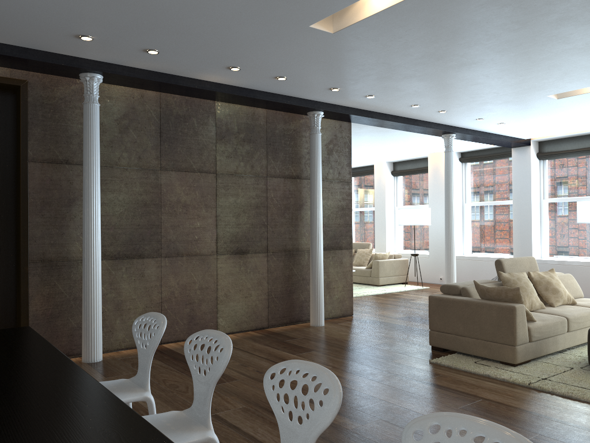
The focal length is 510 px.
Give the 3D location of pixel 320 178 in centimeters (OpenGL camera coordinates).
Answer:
(35, 58, -693)

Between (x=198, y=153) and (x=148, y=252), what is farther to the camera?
(x=198, y=153)

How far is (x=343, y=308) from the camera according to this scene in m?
7.55

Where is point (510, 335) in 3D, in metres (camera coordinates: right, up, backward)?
(2.00, -1.06, -4.76)

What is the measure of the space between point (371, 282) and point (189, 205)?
6.28m

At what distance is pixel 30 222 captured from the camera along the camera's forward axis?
5069 mm

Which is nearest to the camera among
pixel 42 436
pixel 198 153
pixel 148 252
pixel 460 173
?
pixel 42 436

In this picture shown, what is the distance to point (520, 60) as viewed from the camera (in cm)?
516

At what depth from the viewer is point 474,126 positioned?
8.57 m

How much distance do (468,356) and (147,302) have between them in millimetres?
3493

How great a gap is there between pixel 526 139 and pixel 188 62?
24.0 ft

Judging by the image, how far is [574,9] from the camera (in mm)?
3956

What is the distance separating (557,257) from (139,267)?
801 centimetres

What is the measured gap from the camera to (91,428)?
1.53 meters

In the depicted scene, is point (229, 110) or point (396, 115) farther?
point (396, 115)

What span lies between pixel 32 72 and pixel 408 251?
978cm

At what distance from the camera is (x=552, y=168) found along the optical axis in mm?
10021

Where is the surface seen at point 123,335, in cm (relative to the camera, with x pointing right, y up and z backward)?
(-188, -125, -560)

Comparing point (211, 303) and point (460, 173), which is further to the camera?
point (460, 173)

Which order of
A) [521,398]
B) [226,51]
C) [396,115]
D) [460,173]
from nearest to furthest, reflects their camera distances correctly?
[521,398] < [226,51] < [396,115] < [460,173]

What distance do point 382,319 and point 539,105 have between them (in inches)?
146

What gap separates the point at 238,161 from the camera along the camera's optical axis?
6510 mm

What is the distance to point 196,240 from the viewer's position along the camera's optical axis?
20.2 feet
